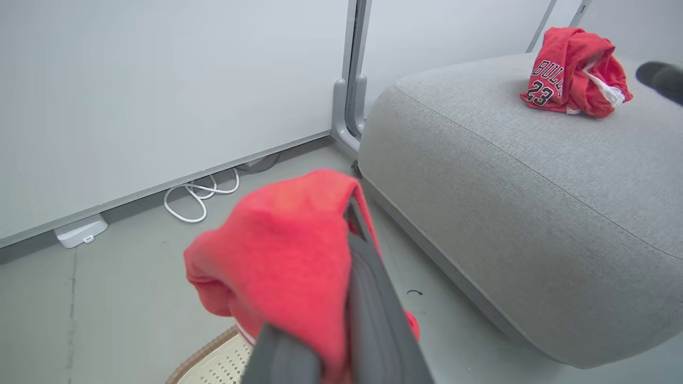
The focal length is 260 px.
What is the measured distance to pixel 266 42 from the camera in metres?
0.557

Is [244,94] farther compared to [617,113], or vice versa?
[244,94]

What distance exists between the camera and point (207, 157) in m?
0.636

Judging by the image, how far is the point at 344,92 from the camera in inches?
30.14

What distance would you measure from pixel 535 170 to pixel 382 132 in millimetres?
269

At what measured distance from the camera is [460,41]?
0.927m

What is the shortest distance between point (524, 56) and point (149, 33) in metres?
0.827

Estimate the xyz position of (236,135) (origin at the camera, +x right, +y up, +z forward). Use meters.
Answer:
(-0.260, 0.121, 0.650)

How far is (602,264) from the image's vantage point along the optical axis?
0.276 m

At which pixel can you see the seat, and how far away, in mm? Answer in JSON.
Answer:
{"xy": [507, 187], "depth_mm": 347}

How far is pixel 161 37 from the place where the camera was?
0.447 meters

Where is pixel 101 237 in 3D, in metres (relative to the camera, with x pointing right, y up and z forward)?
(-0.548, -0.124, 0.578)

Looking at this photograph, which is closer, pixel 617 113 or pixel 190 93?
pixel 617 113

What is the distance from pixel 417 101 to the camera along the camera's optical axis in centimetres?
46.4

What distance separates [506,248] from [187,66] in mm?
632

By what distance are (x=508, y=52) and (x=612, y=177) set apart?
1.106 m

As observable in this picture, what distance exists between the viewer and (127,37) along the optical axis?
41.9 centimetres

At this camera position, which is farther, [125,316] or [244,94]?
[244,94]
